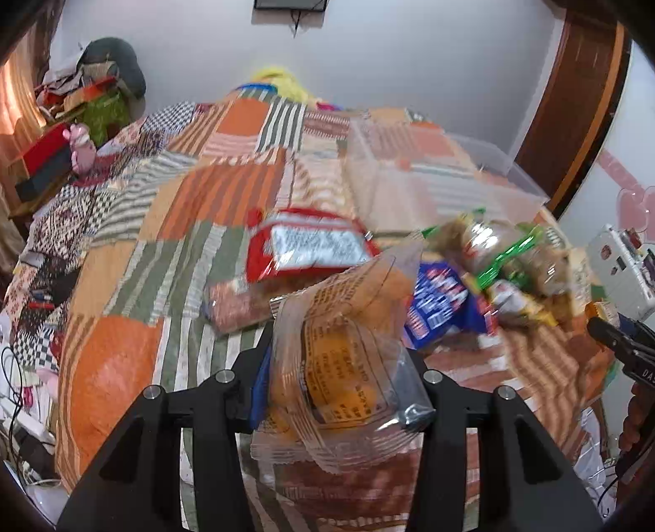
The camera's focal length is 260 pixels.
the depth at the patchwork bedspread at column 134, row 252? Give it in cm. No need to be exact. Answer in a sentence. The patchwork bedspread at column 134, row 252 appears at a camera distance of 27 centimeters.
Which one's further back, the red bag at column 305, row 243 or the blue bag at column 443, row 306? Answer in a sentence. Of the red bag at column 305, row 243 and the blue bag at column 443, row 306, the camera is farther from the red bag.
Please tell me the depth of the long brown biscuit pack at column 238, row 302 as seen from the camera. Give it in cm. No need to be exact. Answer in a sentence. In camera coordinates, the long brown biscuit pack at column 238, row 302 has a depth of 20 centimeters.
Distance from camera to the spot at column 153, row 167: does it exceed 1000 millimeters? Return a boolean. False
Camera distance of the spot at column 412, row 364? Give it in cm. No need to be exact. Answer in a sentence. The spot at column 412, row 364 has a depth from the camera of 8 centimeters.
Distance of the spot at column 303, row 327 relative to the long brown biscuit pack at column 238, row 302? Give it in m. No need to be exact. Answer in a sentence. The Euclidean distance from the long brown biscuit pack at column 238, row 302 to the spot at column 303, row 327 measures 0.13 meters.
